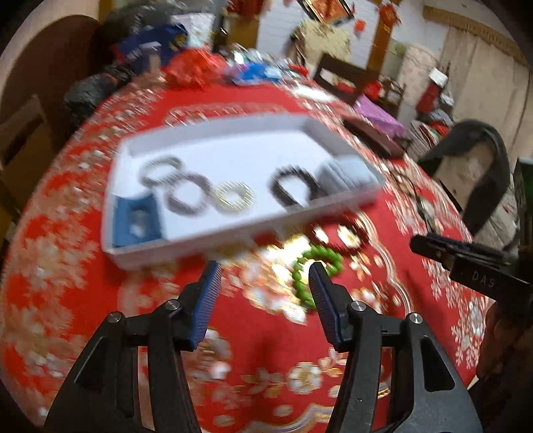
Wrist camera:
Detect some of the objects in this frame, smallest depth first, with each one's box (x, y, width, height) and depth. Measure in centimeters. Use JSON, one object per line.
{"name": "green bead bracelet", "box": [291, 244, 52, 66], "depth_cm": 19.2}
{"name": "light blue folded cloth", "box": [317, 155, 61, 40], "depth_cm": 22.1}
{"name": "dark red bead bracelet", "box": [304, 213, 65, 43], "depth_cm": 22.7}
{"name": "black bead bracelet", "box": [271, 166, 51, 41], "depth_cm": 23.8}
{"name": "gray bead bracelet", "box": [140, 156, 43, 32], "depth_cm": 26.3}
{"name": "white tray", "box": [102, 114, 282, 156], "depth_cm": 30.4}
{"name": "red plastic bag", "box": [166, 49, 62, 39], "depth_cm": 50.0}
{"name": "wooden chair", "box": [313, 53, 66, 53], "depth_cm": 60.9}
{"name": "red plastic bag", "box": [289, 64, 20, 14], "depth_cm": 125.3}
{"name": "red plastic bag", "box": [335, 82, 21, 12], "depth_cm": 225.0}
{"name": "wooden chair", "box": [377, 78, 29, 41], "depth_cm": 239.5}
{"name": "red plastic bag", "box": [363, 81, 20, 20], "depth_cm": 245.4}

